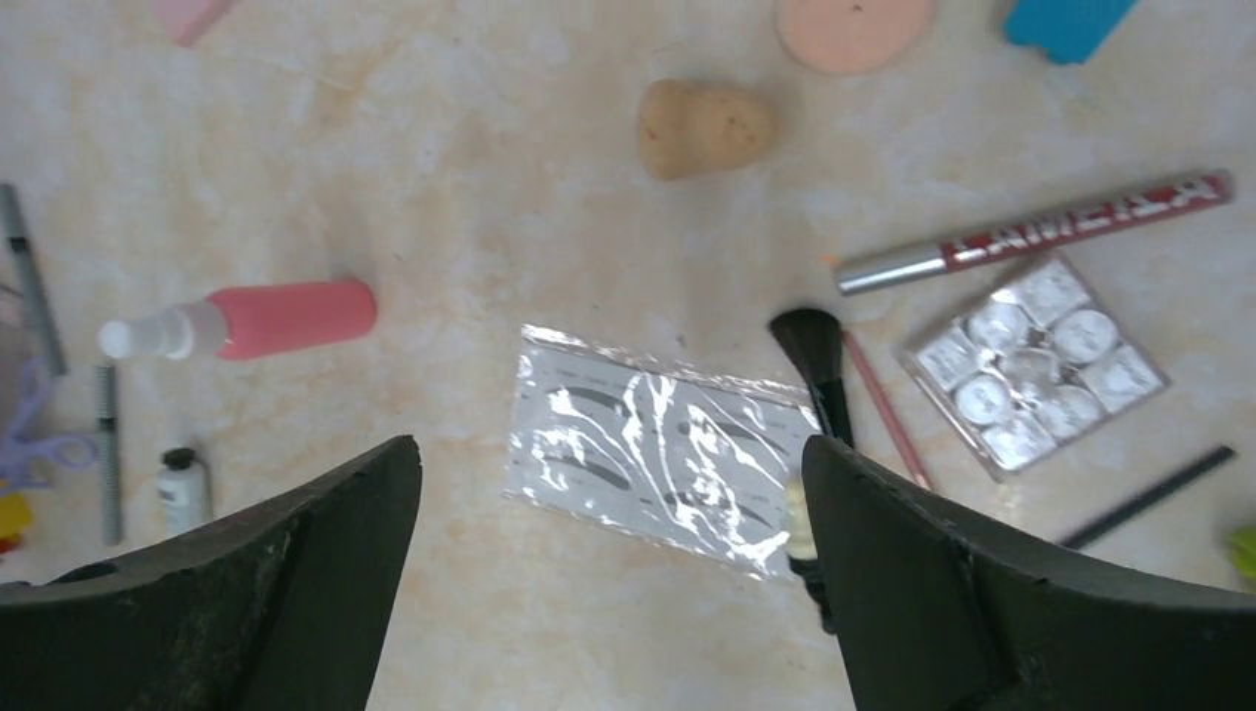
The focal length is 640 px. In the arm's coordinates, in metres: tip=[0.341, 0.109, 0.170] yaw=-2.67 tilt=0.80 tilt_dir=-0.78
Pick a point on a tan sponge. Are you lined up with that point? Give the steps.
Tan sponge: at (704, 126)
Going straight down, the gripper lands at: (719, 367)
Error right in the image ≈ -0.001 m
Error up in the image ≈ 0.098 m
Image right, in the arm's axes = (cos(yaw), sin(yaw)) = (cos(-2.67), sin(-2.67)) = (-0.891, -0.454)
Image up, in the arm's axes = (-sin(yaw), cos(yaw)) = (0.454, -0.891)
Move = error right × image right + error up × image up = -0.001 × (-0.891, -0.454) + 0.098 × (0.454, -0.891) = (0.045, -0.087) m
New position = tip + move = (0.341, 0.109) + (0.045, -0.087) = (0.386, 0.022) m
Distance to move = √(0.045² + (-0.087)²) = 0.098 m
Lined up (within 0.02 m)? 0.098 ≥ 0.02, so no
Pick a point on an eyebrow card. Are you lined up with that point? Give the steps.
Eyebrow card: at (659, 452)
Going straight down, the gripper lands at: (719, 367)
Error right in the image ≈ -0.029 m
Error up in the image ≈ -0.043 m
Image right, in the arm's axes = (cos(yaw), sin(yaw)) = (cos(-2.67), sin(-2.67)) = (-0.891, -0.454)
Image up, in the arm's axes = (-sin(yaw), cos(yaw)) = (0.454, -0.891)
Move = error right × image right + error up × image up = -0.029 × (-0.891, -0.454) + (-0.043) × (0.454, -0.891) = (0.006, 0.051) m
New position = tip + move = (0.341, 0.109) + (0.006, 0.051) = (0.347, 0.160) m
Distance to move = √(0.006² + 0.051²) = 0.051 m
Lined up (within 0.02 m)? 0.051 ≥ 0.02, so no
